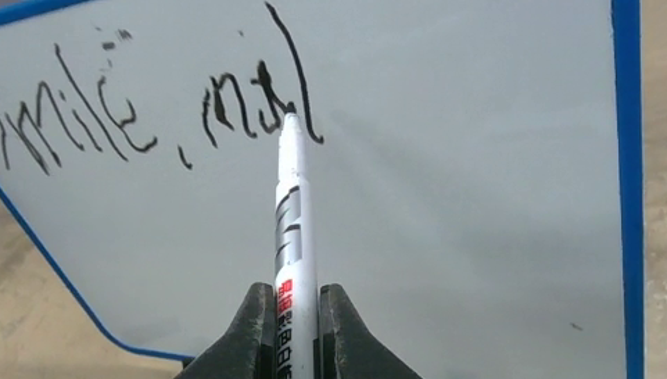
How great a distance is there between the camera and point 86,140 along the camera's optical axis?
0.26 meters

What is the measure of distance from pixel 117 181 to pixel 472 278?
0.16m

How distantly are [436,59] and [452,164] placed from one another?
0.04m

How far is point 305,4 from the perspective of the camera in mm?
187

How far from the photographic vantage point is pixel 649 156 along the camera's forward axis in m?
0.32

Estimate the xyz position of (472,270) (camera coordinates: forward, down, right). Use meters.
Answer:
(0.227, 0.030, 0.052)

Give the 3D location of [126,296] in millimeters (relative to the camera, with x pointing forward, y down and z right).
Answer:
(326, 59, -115)

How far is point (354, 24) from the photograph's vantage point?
18.5 centimetres

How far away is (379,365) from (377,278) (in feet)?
0.51

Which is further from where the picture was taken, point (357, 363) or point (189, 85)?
point (189, 85)

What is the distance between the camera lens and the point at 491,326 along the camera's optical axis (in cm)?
24.1

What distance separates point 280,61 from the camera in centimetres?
20.2

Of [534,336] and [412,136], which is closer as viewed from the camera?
[412,136]

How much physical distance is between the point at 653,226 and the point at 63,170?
286 mm

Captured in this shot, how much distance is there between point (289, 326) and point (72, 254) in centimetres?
23.8

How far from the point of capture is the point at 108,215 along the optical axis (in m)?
0.29

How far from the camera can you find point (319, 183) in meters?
0.23

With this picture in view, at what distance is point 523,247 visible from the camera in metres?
0.21

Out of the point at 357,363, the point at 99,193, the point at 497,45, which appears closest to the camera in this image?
the point at 357,363

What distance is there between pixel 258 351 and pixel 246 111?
0.13 meters

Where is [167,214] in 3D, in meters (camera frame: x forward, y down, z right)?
(0.271, 0.012, -0.076)

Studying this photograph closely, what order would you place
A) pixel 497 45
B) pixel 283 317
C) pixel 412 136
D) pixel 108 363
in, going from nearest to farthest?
1. pixel 283 317
2. pixel 497 45
3. pixel 412 136
4. pixel 108 363

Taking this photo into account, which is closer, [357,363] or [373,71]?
[357,363]
